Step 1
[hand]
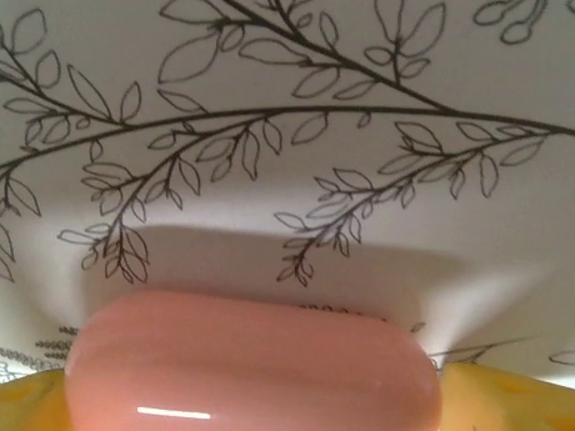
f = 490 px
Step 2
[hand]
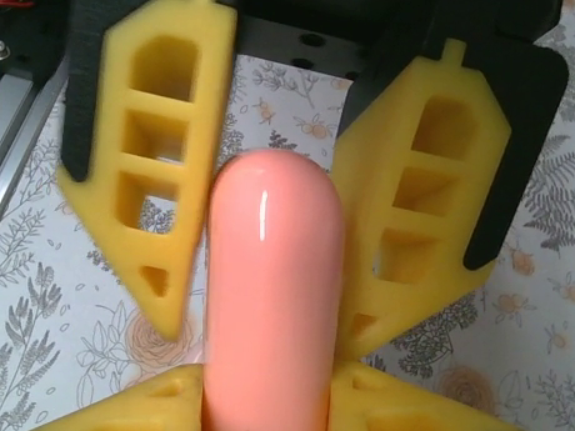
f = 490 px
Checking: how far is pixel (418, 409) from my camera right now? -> 2.9 inches
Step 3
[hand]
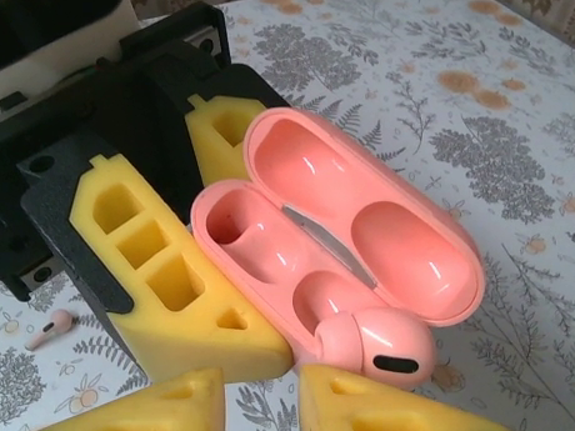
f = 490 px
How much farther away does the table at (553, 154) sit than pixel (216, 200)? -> 12.7 inches
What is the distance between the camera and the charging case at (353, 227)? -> 4.1 inches
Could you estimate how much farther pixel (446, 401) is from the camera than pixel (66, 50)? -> 6.4 inches
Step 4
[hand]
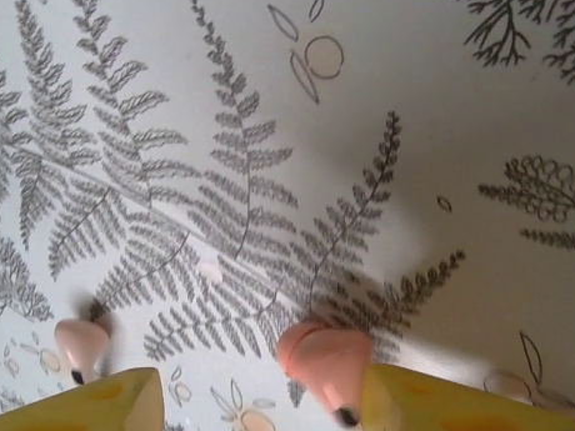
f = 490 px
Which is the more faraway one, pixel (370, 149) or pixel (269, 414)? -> Pixel (269, 414)
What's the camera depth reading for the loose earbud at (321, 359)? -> 4.1 inches
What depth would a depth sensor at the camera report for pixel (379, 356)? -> 4.3 inches
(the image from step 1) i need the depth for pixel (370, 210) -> 2.9 inches
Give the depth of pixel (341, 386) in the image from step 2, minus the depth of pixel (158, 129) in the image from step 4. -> -1.0 inches
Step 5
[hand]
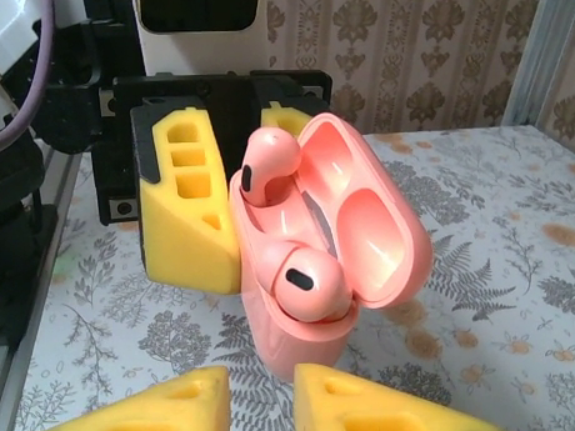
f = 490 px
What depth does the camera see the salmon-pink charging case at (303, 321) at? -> 4.4 inches
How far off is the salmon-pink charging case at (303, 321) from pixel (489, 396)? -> 13.0 inches
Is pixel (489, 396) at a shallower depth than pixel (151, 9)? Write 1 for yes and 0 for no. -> 0
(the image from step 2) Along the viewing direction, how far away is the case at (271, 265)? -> 2.9 inches
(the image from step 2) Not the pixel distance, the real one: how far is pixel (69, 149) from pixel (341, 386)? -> 2.4 inches
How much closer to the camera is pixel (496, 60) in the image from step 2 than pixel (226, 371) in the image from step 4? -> 1.9 inches
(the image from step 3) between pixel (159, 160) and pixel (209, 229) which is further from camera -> Pixel (159, 160)
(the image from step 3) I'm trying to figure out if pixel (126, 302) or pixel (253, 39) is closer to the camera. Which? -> Pixel (126, 302)
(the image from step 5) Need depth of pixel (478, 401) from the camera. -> 14.9 inches
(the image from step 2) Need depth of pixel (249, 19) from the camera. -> 4.6 inches
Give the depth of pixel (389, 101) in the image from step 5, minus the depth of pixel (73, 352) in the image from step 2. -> 21.6 inches
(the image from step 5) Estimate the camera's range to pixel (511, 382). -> 15.5 inches
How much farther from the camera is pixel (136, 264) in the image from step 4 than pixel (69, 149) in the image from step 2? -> 1.8 inches
